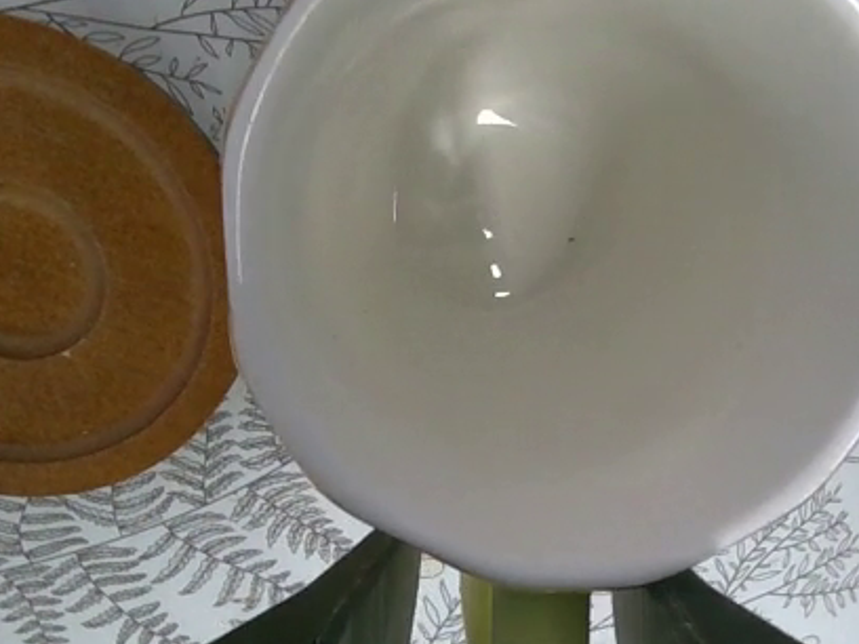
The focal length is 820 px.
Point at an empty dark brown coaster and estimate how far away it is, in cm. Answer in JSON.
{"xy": [11, 251], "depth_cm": 18.8}
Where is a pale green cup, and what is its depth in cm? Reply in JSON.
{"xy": [569, 230], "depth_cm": 11.3}
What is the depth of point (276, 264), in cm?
9.3
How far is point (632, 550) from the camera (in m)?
0.10
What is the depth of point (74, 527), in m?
0.22
